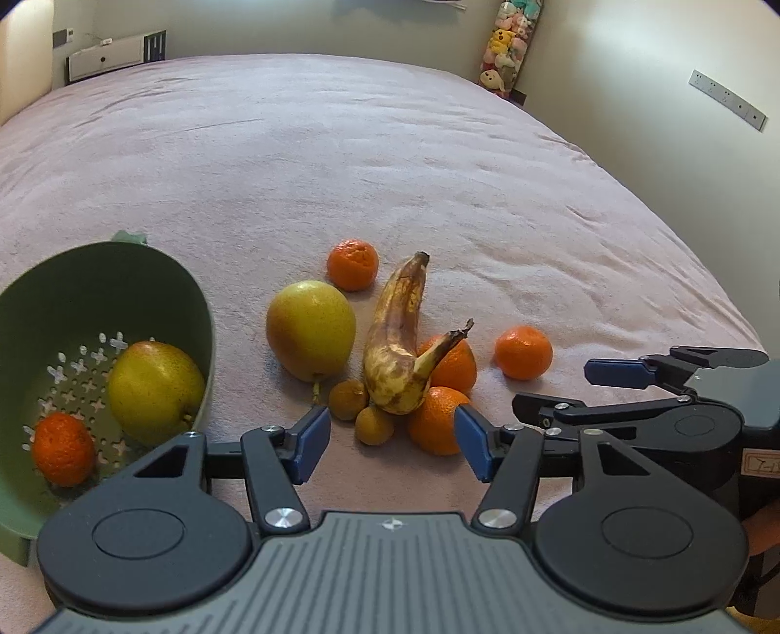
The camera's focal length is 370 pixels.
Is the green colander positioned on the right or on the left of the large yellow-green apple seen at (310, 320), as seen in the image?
left
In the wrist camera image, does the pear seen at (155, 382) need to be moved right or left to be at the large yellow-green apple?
right
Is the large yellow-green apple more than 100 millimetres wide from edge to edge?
no
